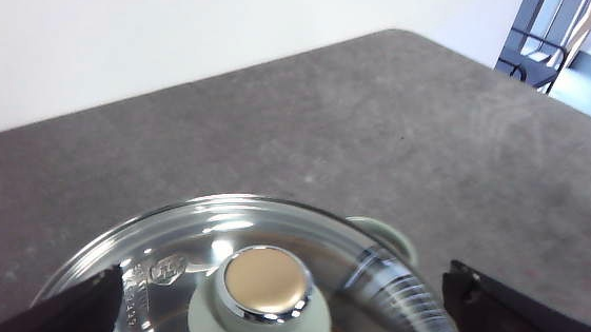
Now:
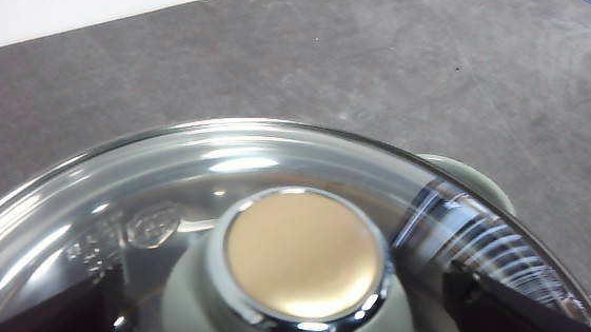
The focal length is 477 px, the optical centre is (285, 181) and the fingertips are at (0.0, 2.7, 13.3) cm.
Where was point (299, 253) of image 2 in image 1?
[264, 281]
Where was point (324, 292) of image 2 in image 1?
[276, 300]
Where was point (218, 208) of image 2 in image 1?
[212, 257]
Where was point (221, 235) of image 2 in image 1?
[222, 272]
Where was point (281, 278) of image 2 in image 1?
[255, 293]
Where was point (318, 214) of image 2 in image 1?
[275, 261]
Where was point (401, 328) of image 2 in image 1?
[321, 322]
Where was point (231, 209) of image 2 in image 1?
[227, 258]
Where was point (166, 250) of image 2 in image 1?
[179, 286]
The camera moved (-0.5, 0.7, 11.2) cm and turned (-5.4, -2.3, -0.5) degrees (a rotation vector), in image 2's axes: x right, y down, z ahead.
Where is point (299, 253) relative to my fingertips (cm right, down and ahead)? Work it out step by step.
Same point in image 1: (264, 281)
Lens distortion: small, but there's too little parallax to triangulate reliably
Depth by eye ≈ 12.4 cm
Right of the camera = (x − centre x) × depth / focal length = (299 − 285) × 12.4 / 477 = 0.4 cm
Down from the camera = (y − centre y) × depth / focal length = (253 − 181) × 12.4 / 477 = 1.9 cm
From the fingertips = (right, down, depth) − fingertips = (0.4, 1.9, 12.4) − (0.0, 2.7, 13.3) = (0.4, -0.8, -0.9) cm
Would the fingertips close on that exact spot? maybe
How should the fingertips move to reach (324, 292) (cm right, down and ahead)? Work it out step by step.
Same point in image 1: (276, 300)
Lens distortion: small
Corrected for the turn = (276, 300) rotated by (5.4, 2.3, 0.5) degrees = (294, 253)
Parallax in y = 253 − 292 = -39 px
Pixels from centre = 253 − 181 = 72 px
Depth = (focal length × move down − pixels from centre × move ahead) / parallax = (477 × 0.7 − 72 × 11.2) / (-39) = (333.9 − 806.4) / (-39) = -472.5 / (-39) = 12.1 cm
Right of the camera = (x − centre x) × depth / focal length = (324 − 285) × 12.1 / 477 = 1.0 cm
Down from the camera = (y − centre y) × depth / focal length = (292 − 181) × 12.1 / 477 = 2.8 cm
From the fingertips = (right, down, depth) − fingertips = (1.0, 2.8, 12.1) − (0.0, 2.7, 13.3) = (1.0, 0.1, -1.2) cm
Would the fingertips close on that exact spot? yes
